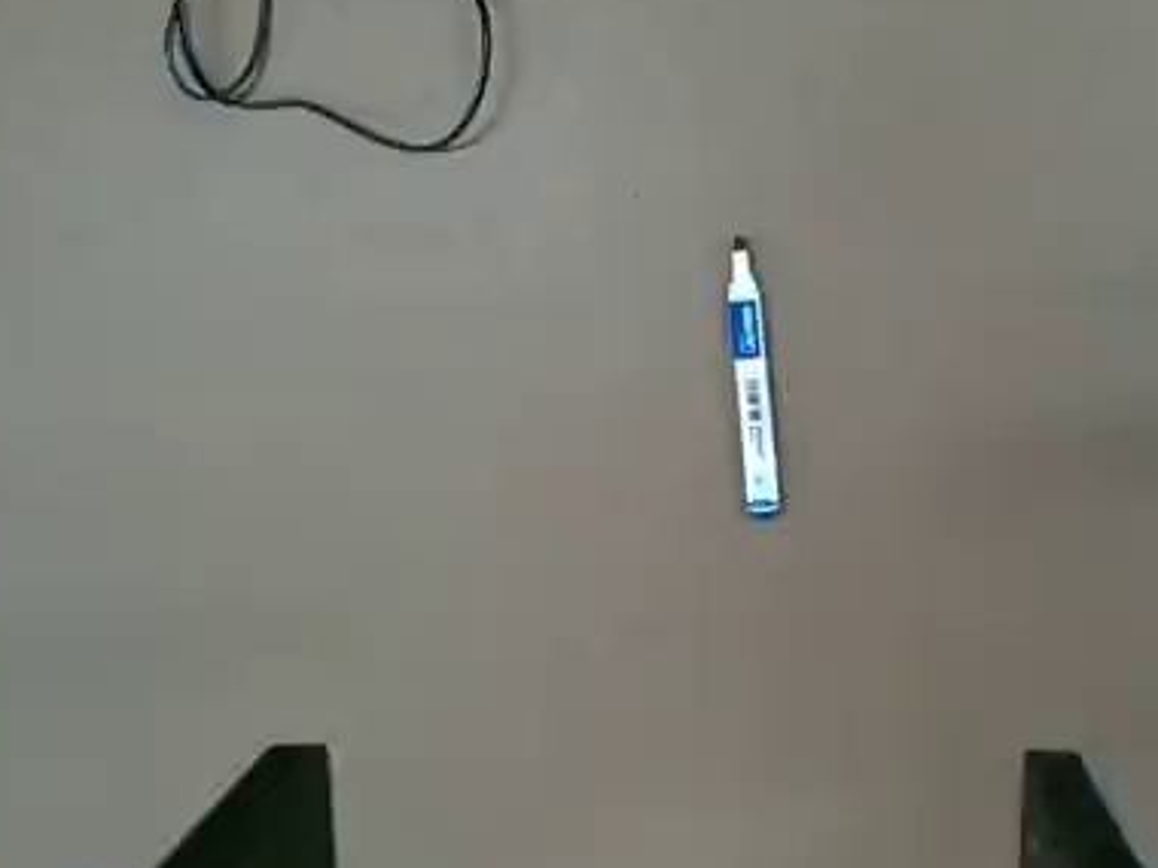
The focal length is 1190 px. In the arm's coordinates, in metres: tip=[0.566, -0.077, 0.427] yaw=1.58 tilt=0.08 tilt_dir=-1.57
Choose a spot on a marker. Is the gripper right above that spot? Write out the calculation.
Marker: at (748, 388)
Spot straight below the gripper: (810, 379)
Gap right in the image: about -0.029 m
Gap up in the image: about -0.004 m
Image right, in the arm's axes = (cos(yaw), sin(yaw)) = (cos(1.58), sin(1.58)) = (-0.009, 1.000)
Image up, in the arm's axes = (-sin(yaw), cos(yaw)) = (-1.000, -0.009)
Move = gap right * image right + gap up * image up = -0.029 * (-0.009, 1.000) + (-0.004) * (-1.000, -0.009) = (0.004, -0.029) m
Target = tip + move = (0.566, -0.077) + (0.004, -0.029) = (0.570, -0.106) m
Distance to move = sqrt(0.004^2 + (-0.029)^2) = 0.029 m
Lined up (within 0.02 m)? 0.029 >= 0.02, so no
